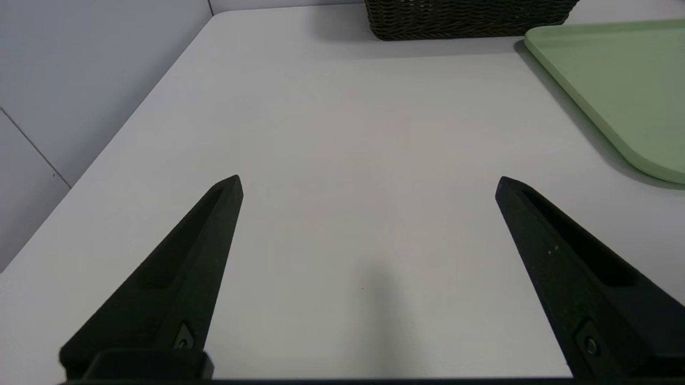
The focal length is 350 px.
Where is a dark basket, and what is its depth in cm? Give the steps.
Pixel: (403, 19)
Edge pixels: (368, 20), (564, 20)
Size in pixels = 564 - 368 = 196 px
Physical size: about 23.4 cm
Distance = focal length * physical size / size in pixels = 350 * 23.4 / 196 = 41.8 cm
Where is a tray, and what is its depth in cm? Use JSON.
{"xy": [614, 63], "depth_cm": 35.6}
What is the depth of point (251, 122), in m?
0.327
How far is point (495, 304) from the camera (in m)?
0.186
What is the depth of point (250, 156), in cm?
29.1
